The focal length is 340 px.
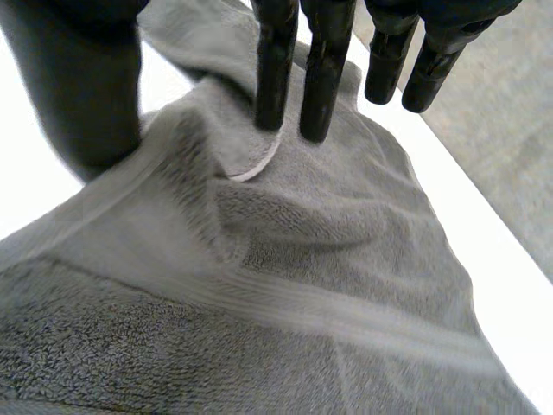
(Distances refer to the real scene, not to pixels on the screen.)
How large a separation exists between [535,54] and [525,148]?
161 millimetres

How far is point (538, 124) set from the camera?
1.874 feet

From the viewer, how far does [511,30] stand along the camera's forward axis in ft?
2.000

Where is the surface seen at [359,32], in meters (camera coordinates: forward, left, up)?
(0.888, -0.227, 0.452)

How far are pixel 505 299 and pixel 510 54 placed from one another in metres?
0.460

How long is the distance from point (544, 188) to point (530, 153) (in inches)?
2.58

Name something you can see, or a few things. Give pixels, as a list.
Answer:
- towel [302,286]

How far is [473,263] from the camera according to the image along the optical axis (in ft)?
1.380

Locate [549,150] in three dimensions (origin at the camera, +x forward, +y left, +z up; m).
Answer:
(0.558, -0.458, 0.089)

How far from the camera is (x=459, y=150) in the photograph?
67.3cm

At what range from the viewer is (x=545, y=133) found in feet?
1.847

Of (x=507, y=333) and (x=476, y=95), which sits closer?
(x=507, y=333)

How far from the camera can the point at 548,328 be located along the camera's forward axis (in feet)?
1.403

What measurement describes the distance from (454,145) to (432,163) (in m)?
0.150

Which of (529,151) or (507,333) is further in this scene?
(529,151)

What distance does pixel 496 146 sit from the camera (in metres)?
0.621

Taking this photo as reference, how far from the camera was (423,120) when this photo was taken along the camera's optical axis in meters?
0.729

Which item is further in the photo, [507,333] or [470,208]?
[470,208]
